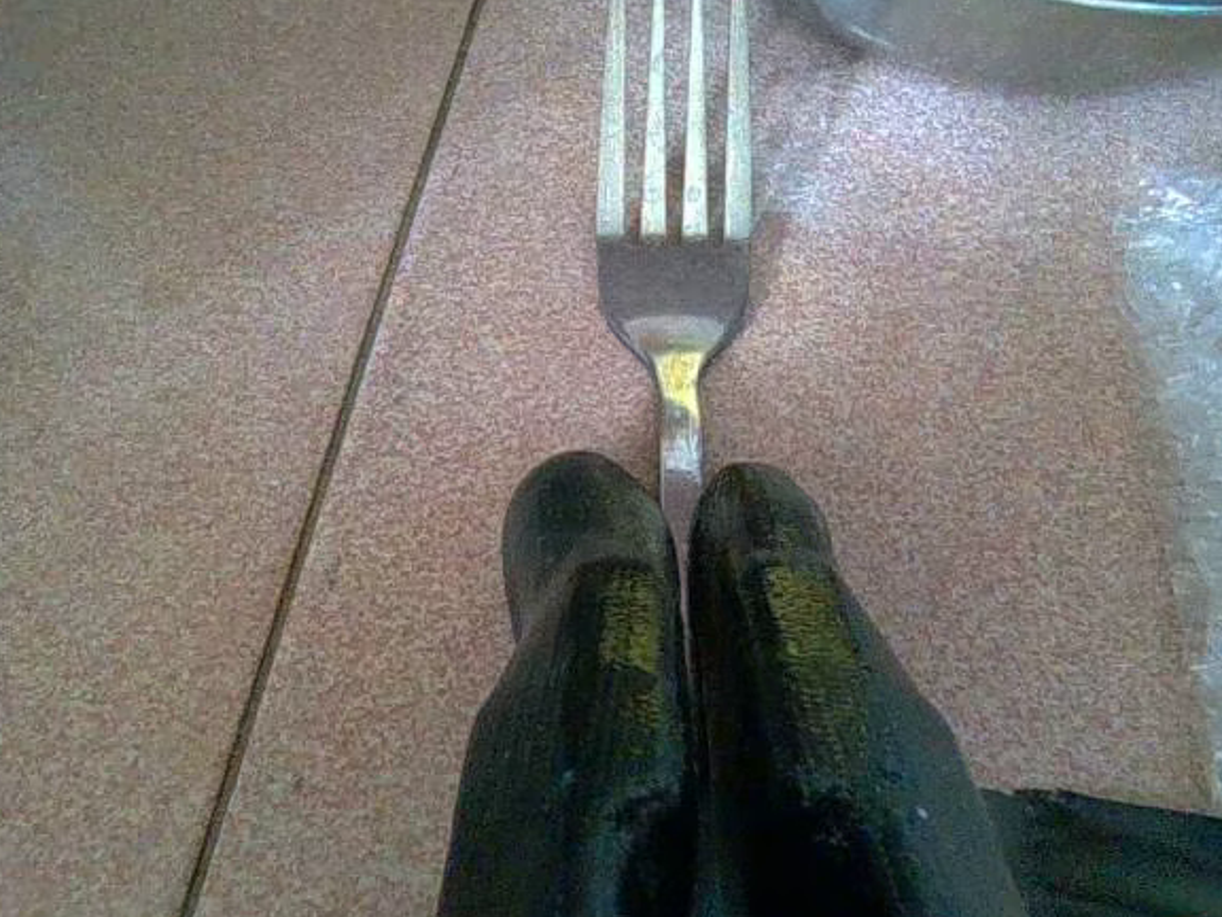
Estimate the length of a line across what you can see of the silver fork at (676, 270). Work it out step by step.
True span ~ 2.2 cm
Endpoints: (599, 270), (747, 270)
Span in the image = 747 - 599 = 148 px
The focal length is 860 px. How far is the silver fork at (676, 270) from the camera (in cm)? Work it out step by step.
Distance from the camera = focal length * true span / span in the image = 860 * 2.2 / 148 = 12.8 cm
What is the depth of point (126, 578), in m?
0.103
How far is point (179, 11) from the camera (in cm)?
14.8
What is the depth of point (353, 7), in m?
0.150
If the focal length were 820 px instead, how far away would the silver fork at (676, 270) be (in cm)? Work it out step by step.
Distance from the camera = focal length * true span / span in the image = 820 * 2.2 / 148 = 12.2 cm
